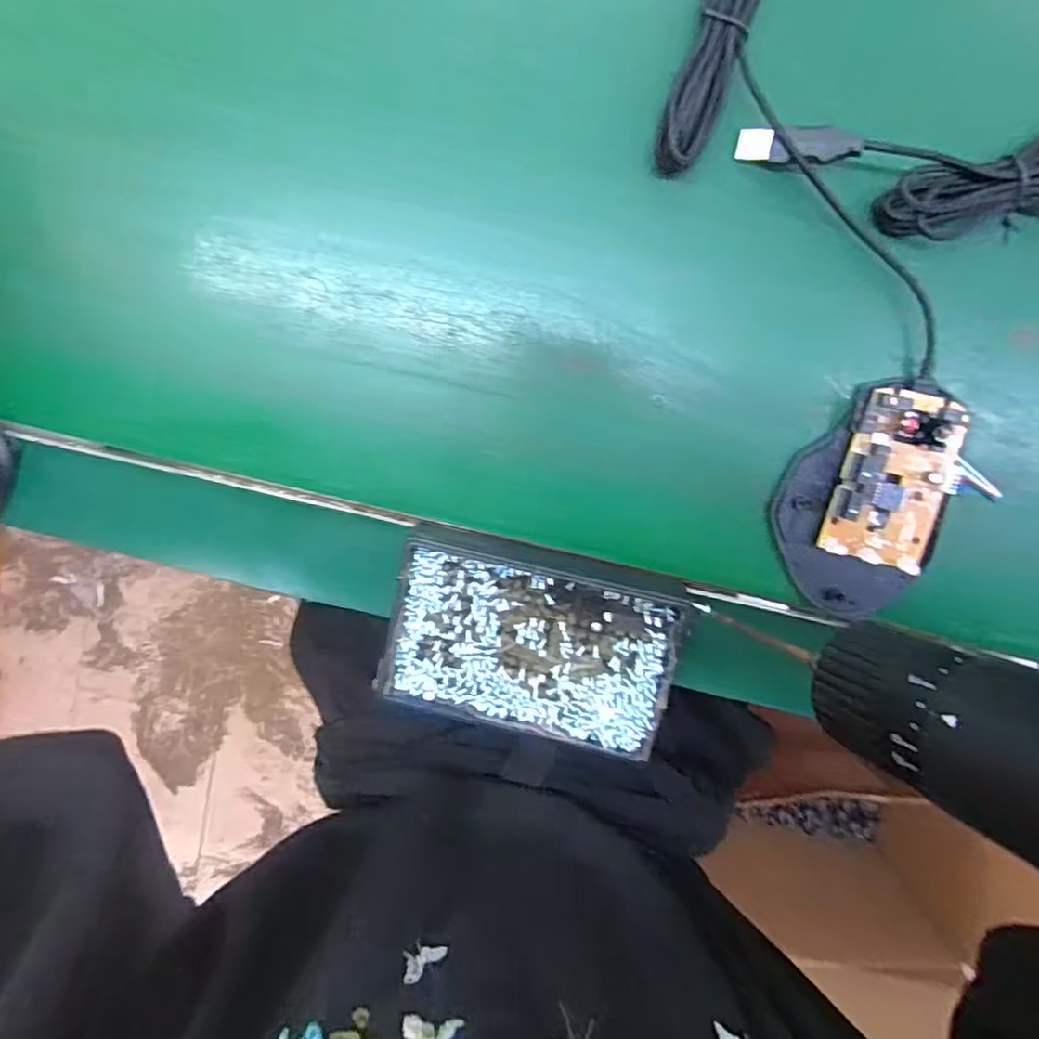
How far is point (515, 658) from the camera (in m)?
0.286
